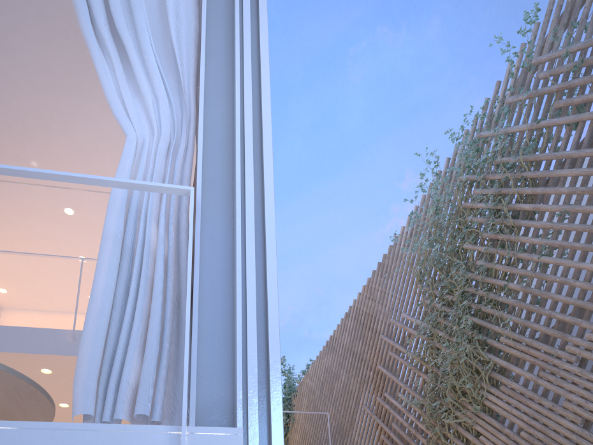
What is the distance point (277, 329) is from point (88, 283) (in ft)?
12.0

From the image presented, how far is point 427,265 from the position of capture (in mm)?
3890

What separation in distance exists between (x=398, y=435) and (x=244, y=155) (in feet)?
10.4

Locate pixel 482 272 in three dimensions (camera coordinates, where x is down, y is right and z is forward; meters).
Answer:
(0.28, 1.12, 3.30)

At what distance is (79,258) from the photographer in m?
3.23

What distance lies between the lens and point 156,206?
1281 mm

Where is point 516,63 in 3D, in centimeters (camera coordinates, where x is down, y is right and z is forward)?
(-84, 126, 360)

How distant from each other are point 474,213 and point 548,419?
57.5 inches

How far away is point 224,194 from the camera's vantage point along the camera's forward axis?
4.19 feet

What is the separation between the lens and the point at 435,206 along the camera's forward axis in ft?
12.4

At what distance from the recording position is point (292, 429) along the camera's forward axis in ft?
21.3

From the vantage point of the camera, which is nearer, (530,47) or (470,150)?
(530,47)

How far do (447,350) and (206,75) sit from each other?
2336 mm

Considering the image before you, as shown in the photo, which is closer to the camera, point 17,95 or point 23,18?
point 23,18

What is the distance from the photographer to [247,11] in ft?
5.23

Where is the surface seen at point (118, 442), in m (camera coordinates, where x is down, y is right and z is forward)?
(0.33, -0.28, 0.77)

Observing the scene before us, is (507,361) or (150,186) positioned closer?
(150,186)

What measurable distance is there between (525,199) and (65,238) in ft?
9.70

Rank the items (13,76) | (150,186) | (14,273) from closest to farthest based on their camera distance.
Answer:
(150,186) < (13,76) < (14,273)

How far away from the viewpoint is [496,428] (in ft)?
9.18

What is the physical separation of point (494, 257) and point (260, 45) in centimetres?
224

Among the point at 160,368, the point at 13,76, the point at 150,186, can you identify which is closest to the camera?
the point at 160,368

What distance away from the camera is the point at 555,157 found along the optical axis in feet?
9.57
